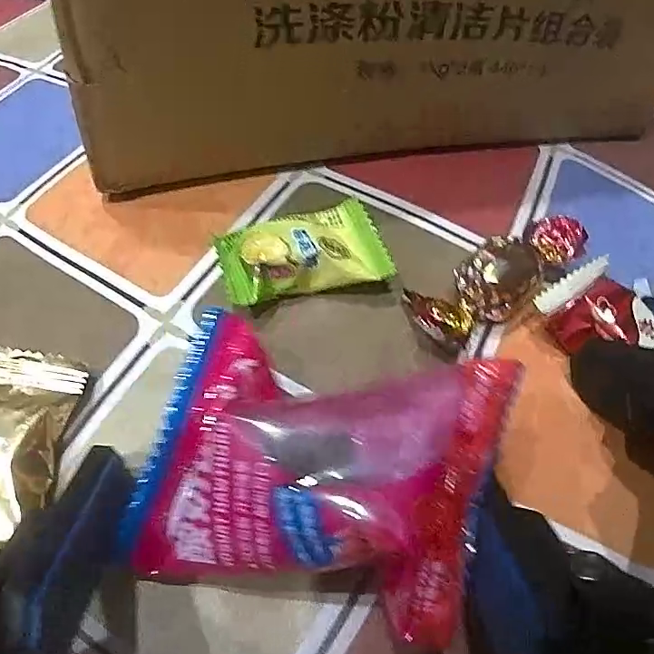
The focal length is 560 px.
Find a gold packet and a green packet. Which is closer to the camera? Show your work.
Gold packet: pixel (14, 449), depth ≈ 11.2 cm
Green packet: pixel (304, 263), depth ≈ 14.2 cm
Comparison: 11.2 < 14.2
Closer to the camera: gold packet
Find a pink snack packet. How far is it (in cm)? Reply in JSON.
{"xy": [317, 485], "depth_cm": 9.5}
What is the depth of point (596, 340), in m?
0.12
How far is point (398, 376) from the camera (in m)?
0.14
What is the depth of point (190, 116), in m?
0.15
